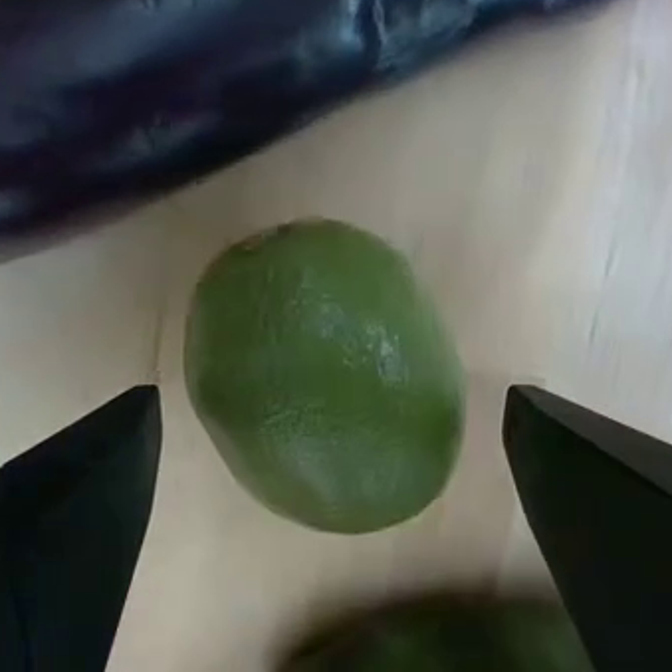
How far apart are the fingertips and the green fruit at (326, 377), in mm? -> 14 mm
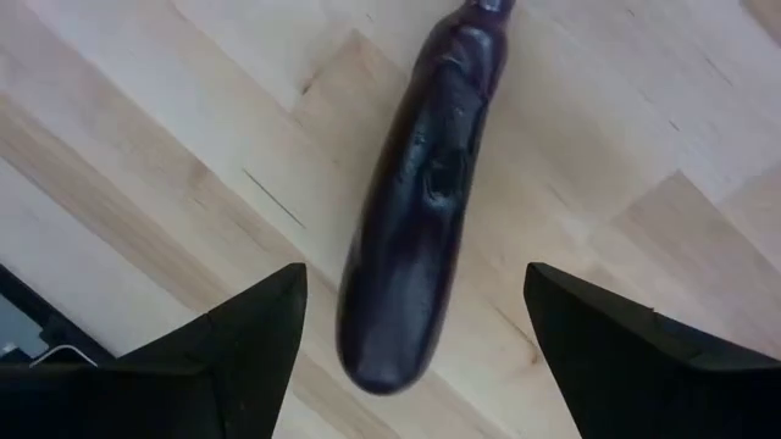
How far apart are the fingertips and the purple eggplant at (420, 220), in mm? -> 30 mm
